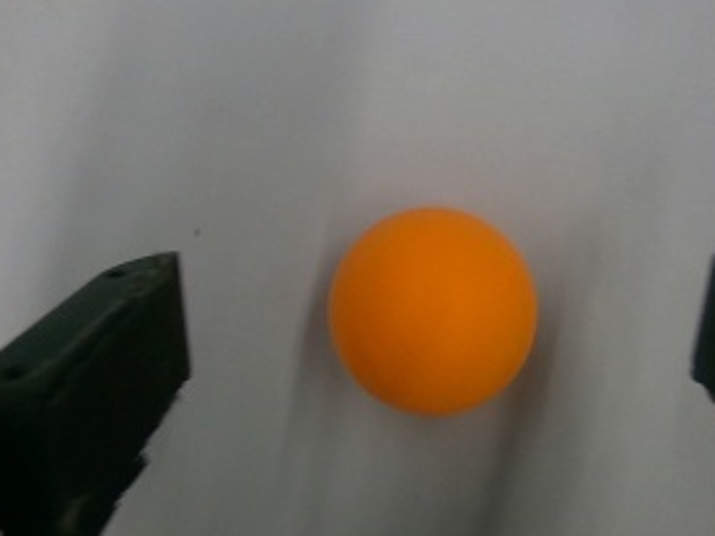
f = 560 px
- What's the grasp width for the orange ball?
- about 3.9 cm
